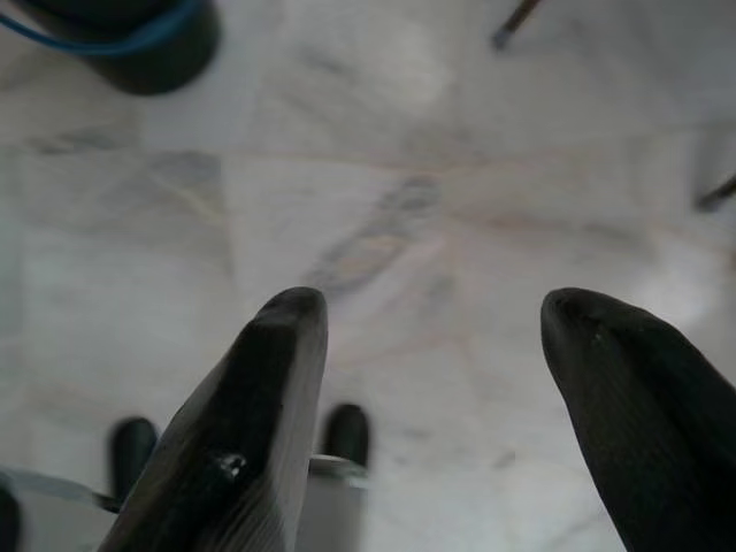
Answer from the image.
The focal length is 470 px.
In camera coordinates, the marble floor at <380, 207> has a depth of 70 cm.
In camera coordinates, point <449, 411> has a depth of 65 cm.
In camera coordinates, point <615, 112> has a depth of 81 cm.
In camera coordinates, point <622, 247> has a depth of 76 cm.
